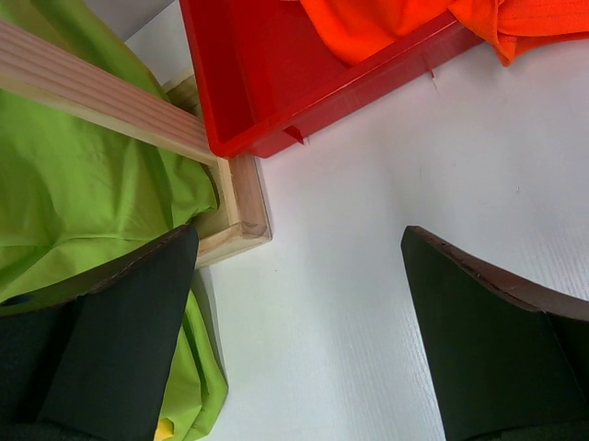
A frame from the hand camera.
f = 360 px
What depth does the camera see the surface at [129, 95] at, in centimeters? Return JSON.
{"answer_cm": 30.6}
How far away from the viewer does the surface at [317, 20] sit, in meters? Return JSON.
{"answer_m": 0.353}
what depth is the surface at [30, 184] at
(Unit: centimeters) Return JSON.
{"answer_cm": 29.3}
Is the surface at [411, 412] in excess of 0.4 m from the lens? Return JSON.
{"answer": false}
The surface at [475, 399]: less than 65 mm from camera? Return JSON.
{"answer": false}
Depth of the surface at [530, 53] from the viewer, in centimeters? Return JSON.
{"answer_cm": 30.6}
